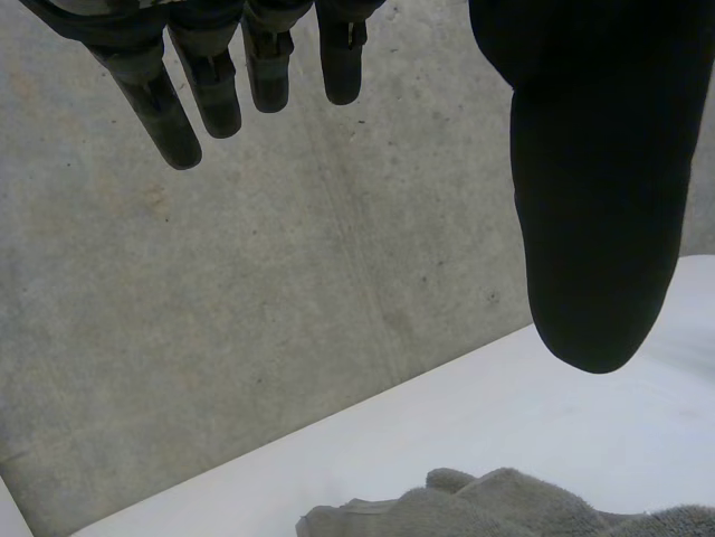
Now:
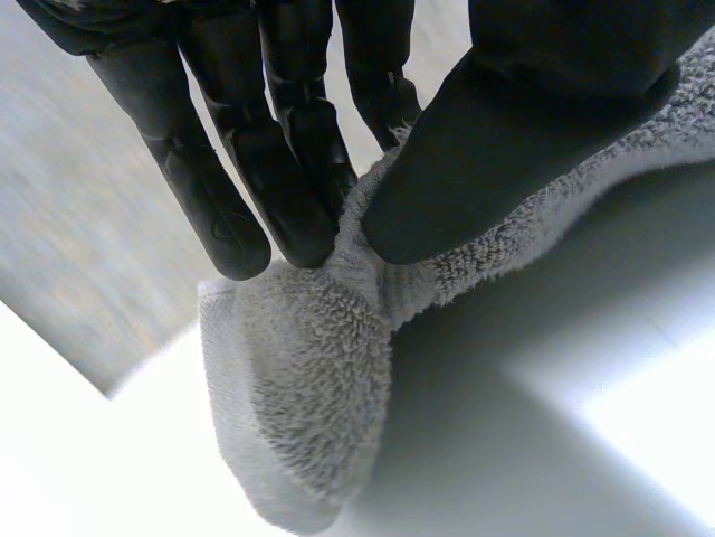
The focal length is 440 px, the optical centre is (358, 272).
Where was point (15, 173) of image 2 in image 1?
[43, 332]
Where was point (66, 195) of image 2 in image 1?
[80, 358]
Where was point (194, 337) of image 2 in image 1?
[150, 513]
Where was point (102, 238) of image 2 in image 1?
[98, 401]
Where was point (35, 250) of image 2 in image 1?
[33, 400]
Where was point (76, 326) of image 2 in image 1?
[42, 476]
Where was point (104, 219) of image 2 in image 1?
[106, 385]
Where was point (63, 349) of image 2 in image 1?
[19, 497]
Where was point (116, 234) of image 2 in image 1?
[112, 400]
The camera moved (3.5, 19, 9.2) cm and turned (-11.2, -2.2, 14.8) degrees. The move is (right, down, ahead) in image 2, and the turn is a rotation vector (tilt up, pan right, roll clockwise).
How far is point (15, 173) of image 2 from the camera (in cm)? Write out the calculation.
In image 1: (43, 332)
Lens distortion: small
With the camera's turn undone = (43, 332) rotated by (11.2, 2.2, -14.8) degrees = (88, 319)
Disparity in y = 319 - 173 = 146 px
Pixels from centre = 319 - 272 = 47 px
Depth = (focal length * move down - pixels from centre * move ahead) / disparity = (440 * 19 - 47 * 9.2) / 146 = (8360 - 432.4) / 146 = 7927.6 / 146 = 54.3 cm
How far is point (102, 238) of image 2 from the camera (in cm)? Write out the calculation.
In image 1: (98, 401)
Lens distortion: small
With the camera's turn undone = (98, 401) rotated by (11.2, 2.2, -14.8) degrees = (160, 366)
Disparity in y = 366 - 238 = 128 px
Pixels from centre = 366 - 272 = 94 px
Depth = (focal length * move down - pixels from centre * move ahead) / disparity = (440 * 19 - 94 * 9.2) / 128 = (8360 - 864.8) / 128 = 7495.2 / 128 = 58.6 cm
